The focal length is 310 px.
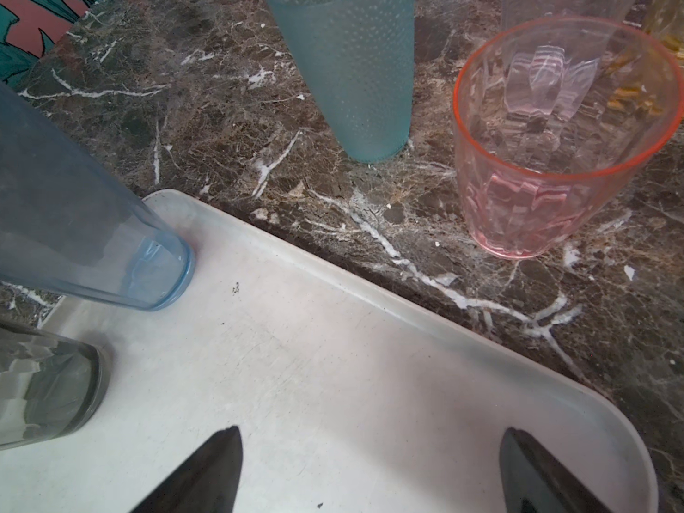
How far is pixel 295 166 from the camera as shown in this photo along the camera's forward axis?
27.5 centimetres

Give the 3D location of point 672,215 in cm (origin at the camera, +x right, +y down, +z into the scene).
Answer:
(19.8, -2.3, 17.2)

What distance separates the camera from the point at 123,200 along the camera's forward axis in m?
0.202

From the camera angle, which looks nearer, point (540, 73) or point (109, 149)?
point (540, 73)

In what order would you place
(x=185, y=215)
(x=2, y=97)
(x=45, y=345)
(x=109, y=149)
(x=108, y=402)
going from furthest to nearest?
(x=109, y=149), (x=185, y=215), (x=108, y=402), (x=45, y=345), (x=2, y=97)

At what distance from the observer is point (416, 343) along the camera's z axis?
182 millimetres

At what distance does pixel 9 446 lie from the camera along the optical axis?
18.2cm

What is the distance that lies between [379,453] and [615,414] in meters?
0.116

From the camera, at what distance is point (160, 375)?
225 millimetres

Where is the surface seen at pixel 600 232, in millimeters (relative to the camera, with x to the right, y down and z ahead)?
(159, -14, 180)

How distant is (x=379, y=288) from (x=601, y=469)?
0.137 metres

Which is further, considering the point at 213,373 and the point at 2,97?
the point at 213,373

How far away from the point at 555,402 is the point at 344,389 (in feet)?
0.374

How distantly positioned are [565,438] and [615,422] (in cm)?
2.3

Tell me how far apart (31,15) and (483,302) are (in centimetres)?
75.3

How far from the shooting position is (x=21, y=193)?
153 mm

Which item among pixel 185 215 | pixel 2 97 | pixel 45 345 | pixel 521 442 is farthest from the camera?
pixel 185 215

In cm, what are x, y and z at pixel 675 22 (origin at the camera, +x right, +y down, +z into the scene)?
(18.6, -12.2, 16.3)

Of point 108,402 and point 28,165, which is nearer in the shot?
point 28,165

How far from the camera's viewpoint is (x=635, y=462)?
0.126m

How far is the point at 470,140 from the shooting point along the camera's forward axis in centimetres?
12.4

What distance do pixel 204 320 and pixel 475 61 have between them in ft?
0.733

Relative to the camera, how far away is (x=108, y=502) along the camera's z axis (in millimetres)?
200
